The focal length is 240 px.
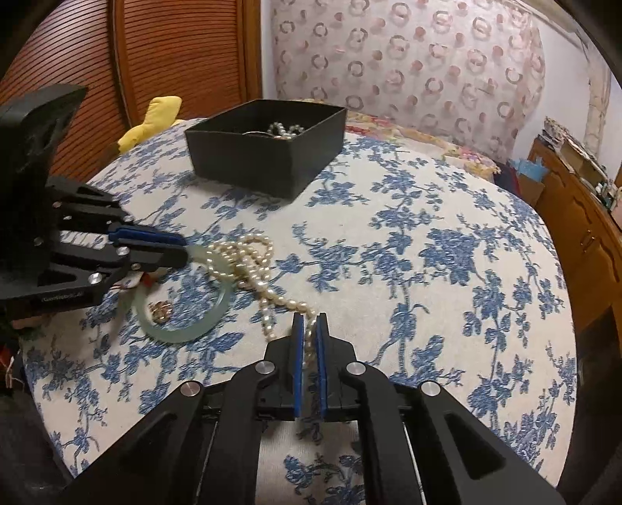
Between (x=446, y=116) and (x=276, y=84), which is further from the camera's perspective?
(x=276, y=84)

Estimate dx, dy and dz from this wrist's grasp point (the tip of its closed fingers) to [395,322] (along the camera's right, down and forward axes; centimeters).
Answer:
(4.9, -0.1, 0.2)

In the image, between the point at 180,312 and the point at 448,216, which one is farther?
the point at 448,216

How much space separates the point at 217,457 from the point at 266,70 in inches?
97.27

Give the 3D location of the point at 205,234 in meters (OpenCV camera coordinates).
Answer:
(-0.082, -0.022, 0.176)

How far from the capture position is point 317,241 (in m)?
0.171

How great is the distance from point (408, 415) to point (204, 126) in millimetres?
287

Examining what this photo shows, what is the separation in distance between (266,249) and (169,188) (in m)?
0.155

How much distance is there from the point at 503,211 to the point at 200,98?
1.215 m

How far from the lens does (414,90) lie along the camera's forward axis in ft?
4.582

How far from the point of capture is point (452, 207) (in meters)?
0.206

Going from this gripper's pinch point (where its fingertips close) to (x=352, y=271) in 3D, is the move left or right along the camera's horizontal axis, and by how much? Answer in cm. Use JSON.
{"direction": "right", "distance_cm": 2.7}

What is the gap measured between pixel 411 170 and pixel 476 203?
8.5 centimetres

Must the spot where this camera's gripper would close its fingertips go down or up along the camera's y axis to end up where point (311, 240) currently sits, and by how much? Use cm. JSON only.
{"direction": "up", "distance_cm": 5.2}

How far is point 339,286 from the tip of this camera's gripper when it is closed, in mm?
33

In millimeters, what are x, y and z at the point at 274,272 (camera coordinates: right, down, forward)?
(-23, 6, 154)

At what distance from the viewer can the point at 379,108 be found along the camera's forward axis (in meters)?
1.647

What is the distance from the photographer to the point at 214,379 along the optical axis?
108 millimetres

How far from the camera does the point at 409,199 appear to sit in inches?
8.22

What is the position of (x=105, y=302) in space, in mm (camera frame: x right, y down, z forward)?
(-157, 31, 132)

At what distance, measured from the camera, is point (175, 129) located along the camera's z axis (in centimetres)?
36.5

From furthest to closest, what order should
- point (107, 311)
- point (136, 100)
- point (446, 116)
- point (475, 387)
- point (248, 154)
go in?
point (446, 116)
point (136, 100)
point (248, 154)
point (107, 311)
point (475, 387)

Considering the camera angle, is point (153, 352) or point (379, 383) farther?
point (153, 352)

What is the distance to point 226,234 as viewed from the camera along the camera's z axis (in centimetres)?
17.5

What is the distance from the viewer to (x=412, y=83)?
1362 mm

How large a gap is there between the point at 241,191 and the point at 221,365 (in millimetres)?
157

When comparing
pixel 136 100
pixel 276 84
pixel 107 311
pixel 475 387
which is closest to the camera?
pixel 475 387
